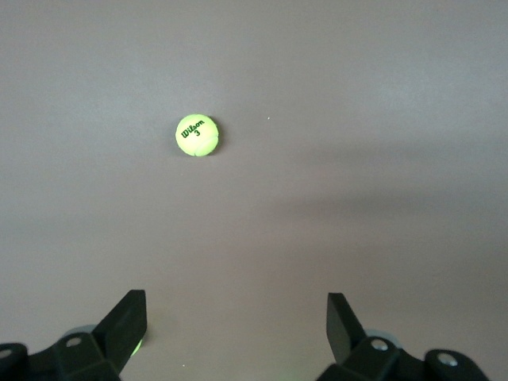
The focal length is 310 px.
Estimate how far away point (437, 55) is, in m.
0.512
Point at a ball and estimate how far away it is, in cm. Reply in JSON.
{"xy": [196, 135], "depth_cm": 47.8}
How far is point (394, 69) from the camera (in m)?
0.517
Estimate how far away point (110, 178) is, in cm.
55.6
